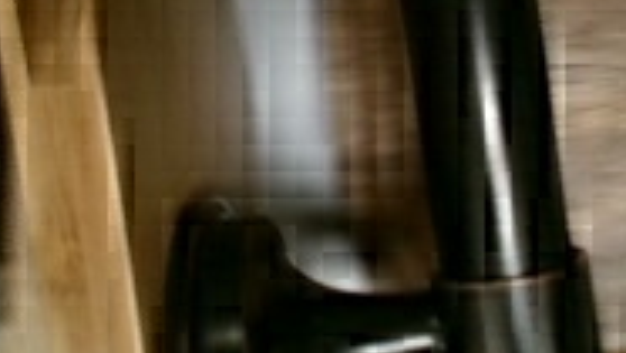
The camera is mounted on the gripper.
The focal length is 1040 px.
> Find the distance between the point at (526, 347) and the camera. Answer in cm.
Looks like 15.3 cm.
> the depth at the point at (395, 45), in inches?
Close to 8.9 in.
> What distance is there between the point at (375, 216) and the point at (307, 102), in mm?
32 mm
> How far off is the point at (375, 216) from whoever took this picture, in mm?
I'd estimate 231 mm.
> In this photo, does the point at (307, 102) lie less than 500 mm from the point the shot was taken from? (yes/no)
yes
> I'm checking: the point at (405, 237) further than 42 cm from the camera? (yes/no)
no
